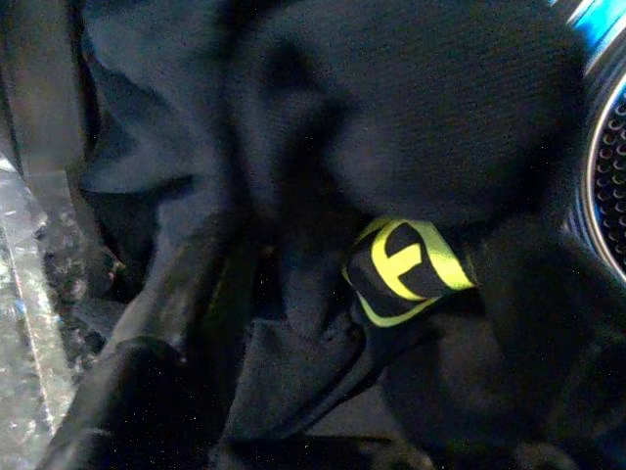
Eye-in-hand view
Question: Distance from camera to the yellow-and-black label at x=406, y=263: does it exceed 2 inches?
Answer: Yes

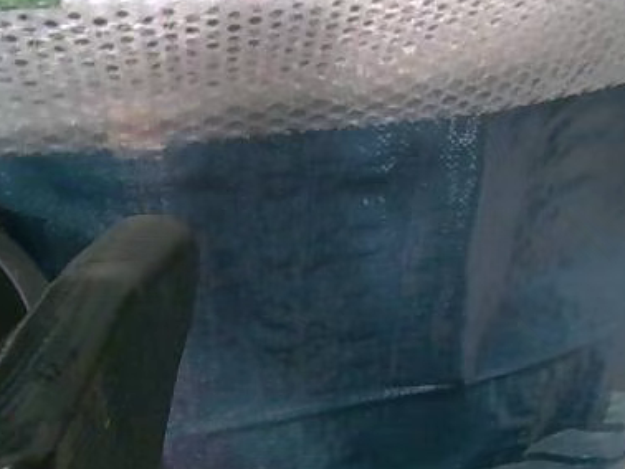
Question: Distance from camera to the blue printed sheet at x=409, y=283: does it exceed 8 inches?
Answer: Yes

